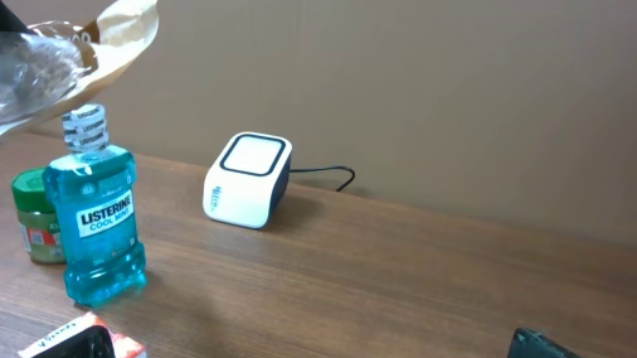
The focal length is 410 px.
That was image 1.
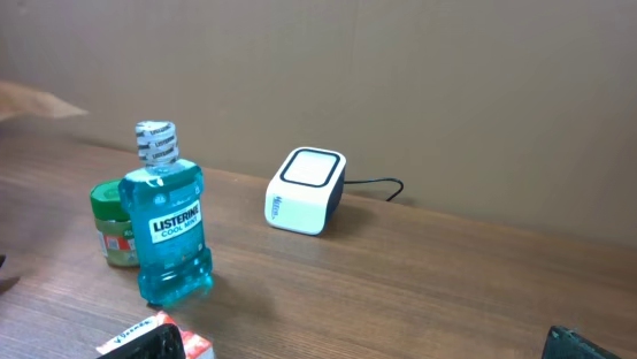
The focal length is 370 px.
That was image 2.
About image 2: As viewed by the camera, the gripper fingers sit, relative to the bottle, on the right.
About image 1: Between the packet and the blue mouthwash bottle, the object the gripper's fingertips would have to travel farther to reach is the blue mouthwash bottle.
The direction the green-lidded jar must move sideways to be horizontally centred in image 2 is right.
